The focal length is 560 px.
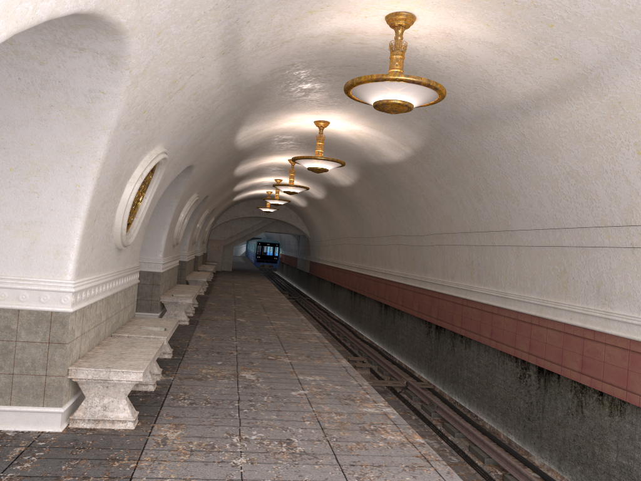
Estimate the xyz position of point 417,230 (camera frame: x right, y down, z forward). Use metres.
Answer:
(2.20, -0.22, 12.54)

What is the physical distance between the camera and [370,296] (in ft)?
55.7

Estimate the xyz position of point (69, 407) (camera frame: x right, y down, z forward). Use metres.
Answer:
(-2.15, 1.43, 4.75)

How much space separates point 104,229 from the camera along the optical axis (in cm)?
533

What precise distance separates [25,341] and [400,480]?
315 cm

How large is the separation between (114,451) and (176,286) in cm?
898

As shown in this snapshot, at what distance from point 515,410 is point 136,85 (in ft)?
23.3

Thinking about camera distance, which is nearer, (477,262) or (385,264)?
(477,262)

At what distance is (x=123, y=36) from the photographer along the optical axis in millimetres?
3378

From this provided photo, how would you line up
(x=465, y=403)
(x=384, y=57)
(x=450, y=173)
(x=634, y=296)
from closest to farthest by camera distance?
(x=634, y=296) < (x=384, y=57) < (x=450, y=173) < (x=465, y=403)

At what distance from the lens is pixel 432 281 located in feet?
38.9

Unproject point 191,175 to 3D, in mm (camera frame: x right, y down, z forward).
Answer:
(-2275, -1146, 9816)

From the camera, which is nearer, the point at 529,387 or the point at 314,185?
the point at 529,387

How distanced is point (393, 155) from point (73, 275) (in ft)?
24.4

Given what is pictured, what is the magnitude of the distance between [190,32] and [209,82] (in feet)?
5.06

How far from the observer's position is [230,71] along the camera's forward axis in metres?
5.80

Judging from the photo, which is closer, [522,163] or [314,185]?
[522,163]

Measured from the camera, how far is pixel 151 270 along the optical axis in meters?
10.4

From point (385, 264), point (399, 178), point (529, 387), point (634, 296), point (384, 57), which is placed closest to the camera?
point (634, 296)

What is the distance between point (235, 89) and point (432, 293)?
6.96 m

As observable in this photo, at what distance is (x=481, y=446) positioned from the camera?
308 inches

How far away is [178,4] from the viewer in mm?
3589

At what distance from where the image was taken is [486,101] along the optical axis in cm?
682
